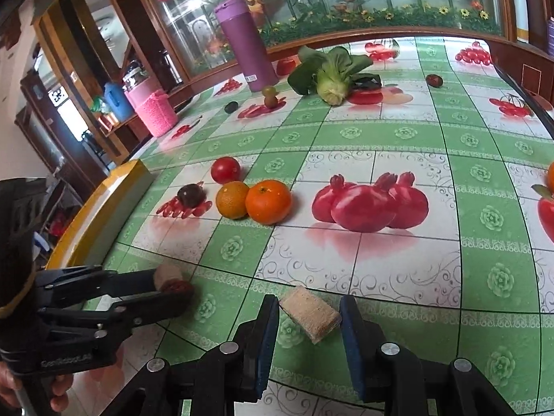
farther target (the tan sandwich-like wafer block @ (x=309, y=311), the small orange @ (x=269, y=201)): the small orange
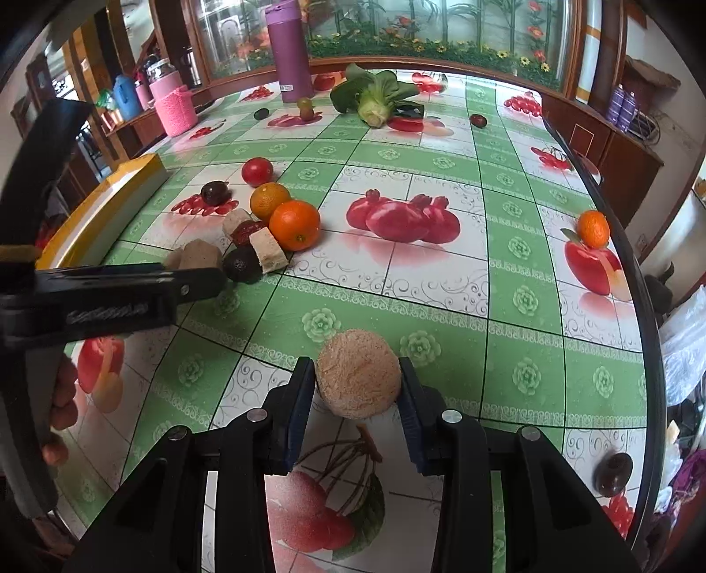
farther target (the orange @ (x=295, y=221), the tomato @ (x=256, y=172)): the tomato
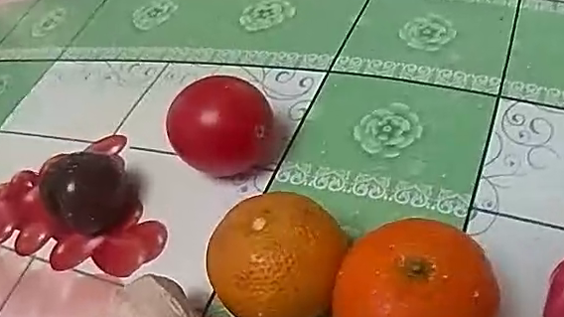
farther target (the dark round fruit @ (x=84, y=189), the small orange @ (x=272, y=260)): the dark round fruit
